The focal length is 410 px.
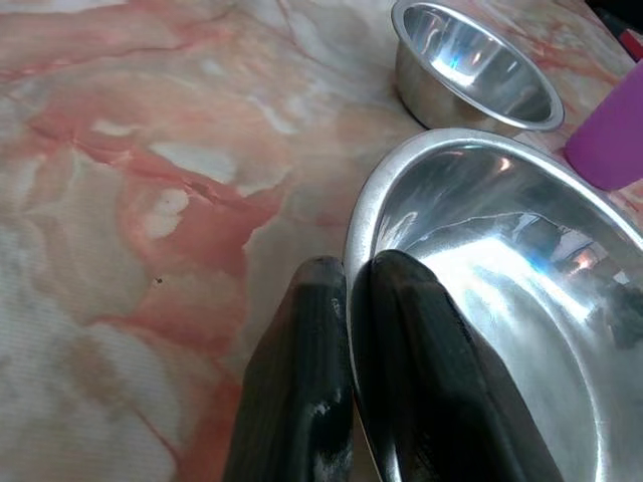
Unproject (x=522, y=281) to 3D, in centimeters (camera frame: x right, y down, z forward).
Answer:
(9.0, 1.7, 18.4)

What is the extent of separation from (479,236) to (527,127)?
0.075m

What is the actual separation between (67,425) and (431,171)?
13.6 centimetres

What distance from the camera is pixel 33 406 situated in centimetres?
10.5

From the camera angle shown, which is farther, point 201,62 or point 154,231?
point 201,62

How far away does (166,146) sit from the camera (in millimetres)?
170

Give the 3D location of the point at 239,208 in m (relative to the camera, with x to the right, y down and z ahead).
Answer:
(-0.035, -0.014, 0.166)

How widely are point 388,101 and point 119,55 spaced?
0.495ft

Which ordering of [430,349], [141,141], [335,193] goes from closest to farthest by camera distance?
1. [430,349]
2. [141,141]
3. [335,193]

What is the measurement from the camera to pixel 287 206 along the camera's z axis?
17.6 centimetres

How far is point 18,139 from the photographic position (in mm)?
142

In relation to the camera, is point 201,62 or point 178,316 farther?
point 201,62

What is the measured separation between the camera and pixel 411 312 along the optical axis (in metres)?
0.072

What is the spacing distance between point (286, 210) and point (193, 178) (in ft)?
0.133

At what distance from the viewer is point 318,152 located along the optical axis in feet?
0.668

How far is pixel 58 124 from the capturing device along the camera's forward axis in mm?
154

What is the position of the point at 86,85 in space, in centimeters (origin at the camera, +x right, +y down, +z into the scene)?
(-9.8, -6.5, 16.6)

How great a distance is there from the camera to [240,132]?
191 millimetres

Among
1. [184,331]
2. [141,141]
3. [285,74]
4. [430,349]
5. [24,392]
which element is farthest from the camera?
[285,74]

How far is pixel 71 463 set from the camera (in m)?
0.102

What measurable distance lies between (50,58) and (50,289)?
10.4cm

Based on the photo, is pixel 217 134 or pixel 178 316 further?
pixel 217 134
